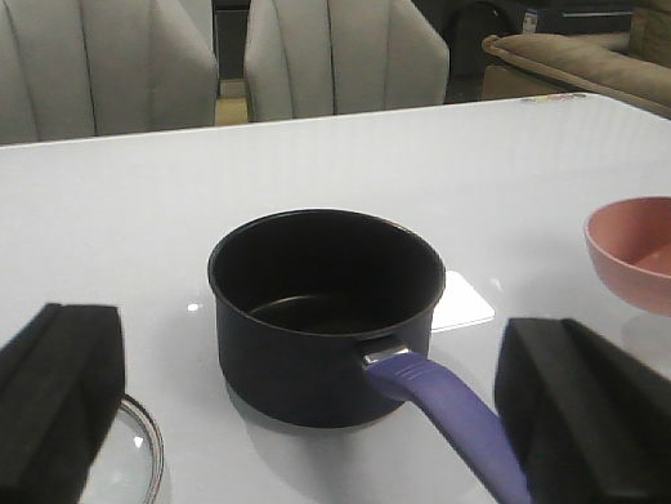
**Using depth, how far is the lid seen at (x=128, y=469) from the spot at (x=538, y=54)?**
5.5 ft

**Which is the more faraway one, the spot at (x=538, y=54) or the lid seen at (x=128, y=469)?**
The spot at (x=538, y=54)

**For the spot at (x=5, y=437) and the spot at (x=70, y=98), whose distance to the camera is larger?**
The spot at (x=70, y=98)

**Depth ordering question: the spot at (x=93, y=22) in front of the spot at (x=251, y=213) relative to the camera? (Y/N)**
N

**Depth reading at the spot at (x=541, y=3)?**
6.4 ft

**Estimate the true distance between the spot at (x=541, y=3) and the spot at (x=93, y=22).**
4.5 ft

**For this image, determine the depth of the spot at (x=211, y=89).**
4.1 ft

